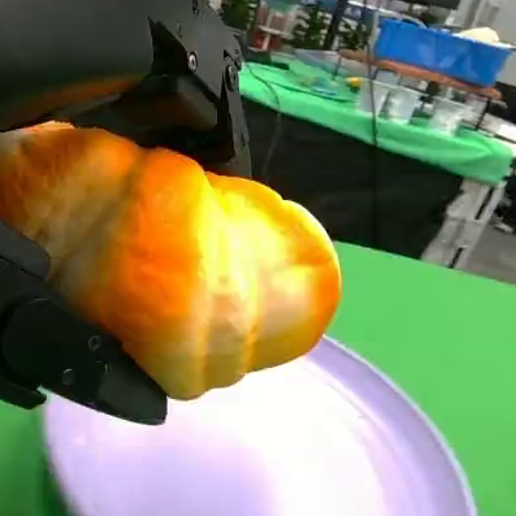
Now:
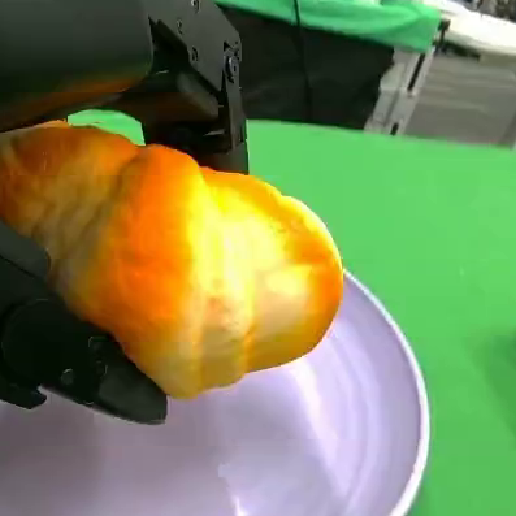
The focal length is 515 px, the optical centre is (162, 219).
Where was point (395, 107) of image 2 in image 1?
[461, 232]
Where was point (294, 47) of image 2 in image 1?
[367, 165]
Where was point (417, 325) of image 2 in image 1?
[471, 462]
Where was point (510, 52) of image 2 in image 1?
out of view
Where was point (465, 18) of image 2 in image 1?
out of view
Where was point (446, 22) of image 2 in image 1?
out of view
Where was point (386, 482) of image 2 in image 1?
out of view
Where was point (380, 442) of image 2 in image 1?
out of view
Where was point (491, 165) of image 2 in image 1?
out of view
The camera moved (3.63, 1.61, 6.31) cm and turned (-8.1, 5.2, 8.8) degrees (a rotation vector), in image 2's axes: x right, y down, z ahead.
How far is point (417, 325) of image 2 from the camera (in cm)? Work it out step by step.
In image 1: (471, 462)
Lens distortion: too large to triangulate
Depth by eye ≈ 24.5 cm
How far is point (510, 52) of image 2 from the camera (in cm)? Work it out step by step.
In image 1: out of view, so can't triangulate
Depth by eye ≈ 104.6 cm
